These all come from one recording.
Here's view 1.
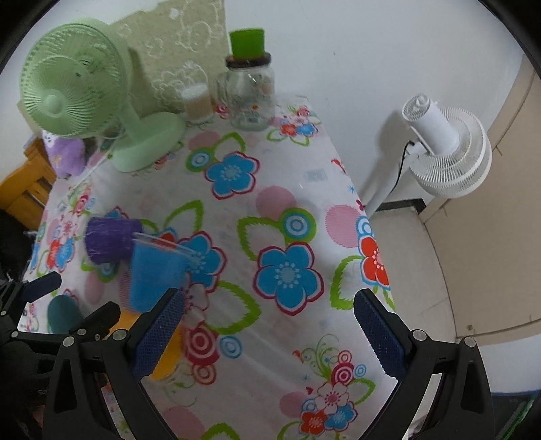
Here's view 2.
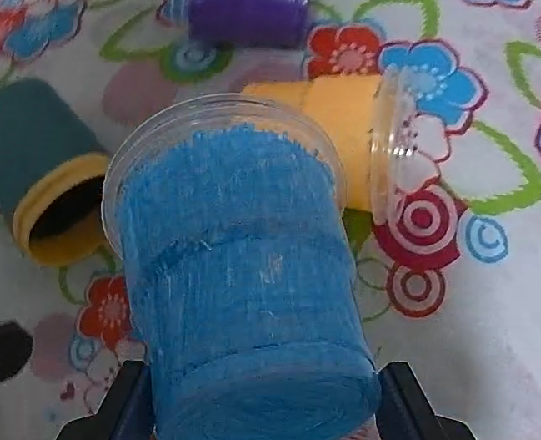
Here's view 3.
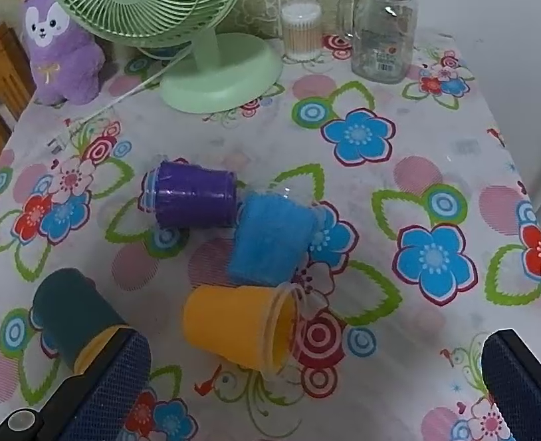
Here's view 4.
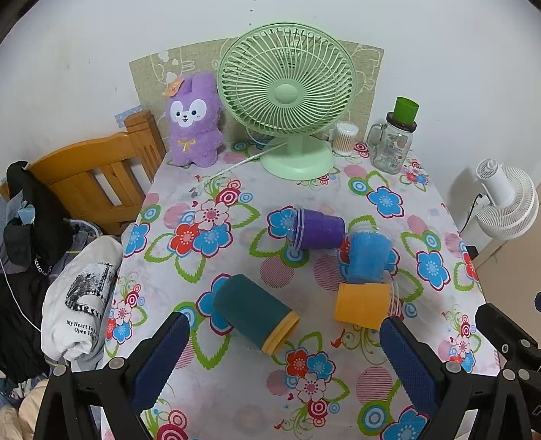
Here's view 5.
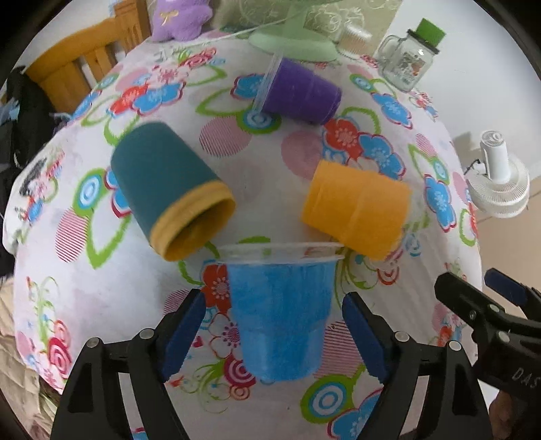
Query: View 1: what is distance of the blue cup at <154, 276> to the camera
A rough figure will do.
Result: ~18 cm
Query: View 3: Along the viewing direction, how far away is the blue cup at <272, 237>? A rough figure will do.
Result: ~33 cm
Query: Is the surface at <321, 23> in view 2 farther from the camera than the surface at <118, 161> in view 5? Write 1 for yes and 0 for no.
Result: 1
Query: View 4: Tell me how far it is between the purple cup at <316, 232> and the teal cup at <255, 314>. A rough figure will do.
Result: ~15 cm
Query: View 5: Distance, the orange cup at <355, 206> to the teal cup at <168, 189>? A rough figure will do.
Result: ~12 cm
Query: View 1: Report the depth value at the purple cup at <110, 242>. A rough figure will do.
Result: ~20 cm
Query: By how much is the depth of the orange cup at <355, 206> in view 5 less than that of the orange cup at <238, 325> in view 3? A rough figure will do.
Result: 16 cm
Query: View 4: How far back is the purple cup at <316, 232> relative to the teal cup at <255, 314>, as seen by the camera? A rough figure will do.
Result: ~8 cm
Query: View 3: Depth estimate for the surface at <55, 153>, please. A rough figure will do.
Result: ~52 cm
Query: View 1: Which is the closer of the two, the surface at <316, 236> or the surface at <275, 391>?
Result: the surface at <275, 391>
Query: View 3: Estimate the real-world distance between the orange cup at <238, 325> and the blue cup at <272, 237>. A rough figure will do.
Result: ~8 cm
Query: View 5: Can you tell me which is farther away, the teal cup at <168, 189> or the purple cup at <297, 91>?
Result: the purple cup
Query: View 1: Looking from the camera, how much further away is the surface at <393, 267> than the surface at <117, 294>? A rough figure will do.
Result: ~76 cm
